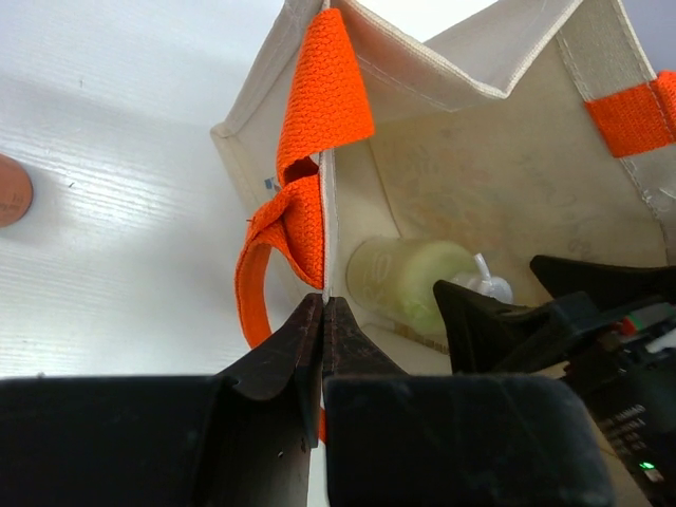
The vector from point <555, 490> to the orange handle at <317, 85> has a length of 11.0 cm.
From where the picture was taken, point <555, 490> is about 2.8 cm away.
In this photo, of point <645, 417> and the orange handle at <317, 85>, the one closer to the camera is the orange handle at <317, 85>.
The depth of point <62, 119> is 31.0 cm.
